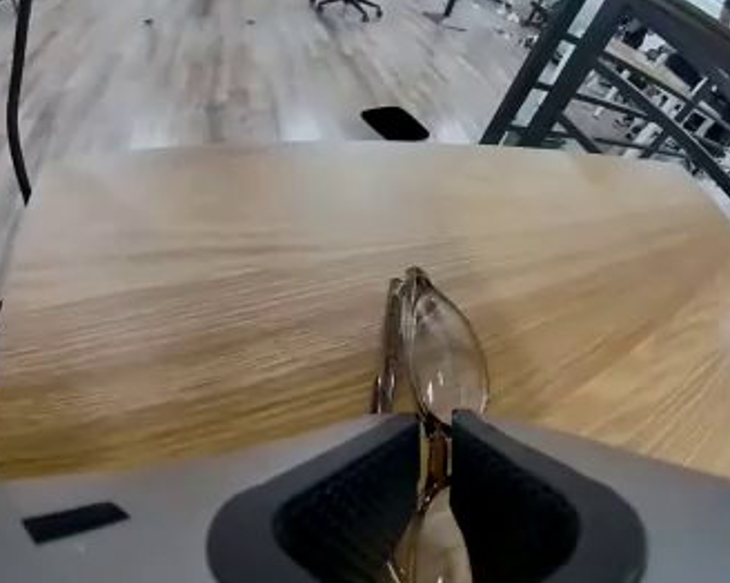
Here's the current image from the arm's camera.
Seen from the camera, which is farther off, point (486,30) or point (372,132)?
point (486,30)
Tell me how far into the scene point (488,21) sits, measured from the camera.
3.52 meters
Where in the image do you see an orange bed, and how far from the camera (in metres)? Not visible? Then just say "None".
None
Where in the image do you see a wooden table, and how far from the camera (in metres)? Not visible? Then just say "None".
(190,312), 0.13 meters
